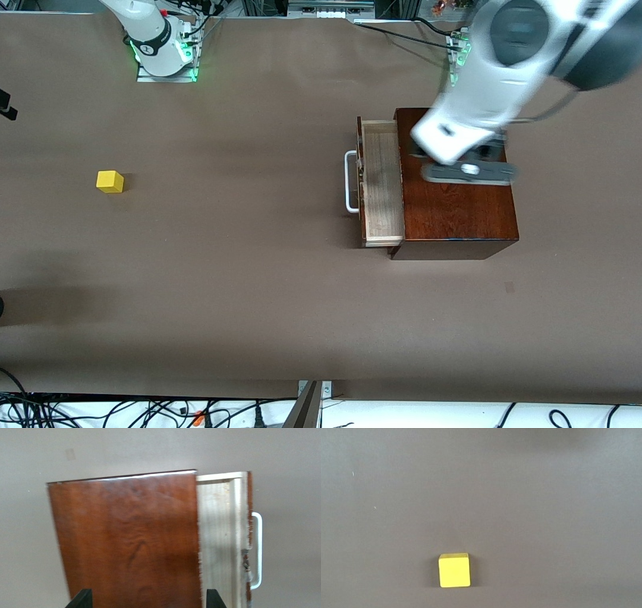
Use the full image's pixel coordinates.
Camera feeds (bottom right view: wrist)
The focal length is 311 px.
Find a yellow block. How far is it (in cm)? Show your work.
Pixel: (456, 570)
Opposite edges: (453, 554), (455, 587)
Size in pixels = √((455 - 453)² + (587 - 554)²) = 33 px
Actual size ≈ 5.6 cm
Depth = focal length × actual size / size in pixels = 311 × 5.6 / 33 = 52.8 cm
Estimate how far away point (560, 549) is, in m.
0.55
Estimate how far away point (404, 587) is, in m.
0.57
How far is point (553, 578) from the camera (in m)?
0.56
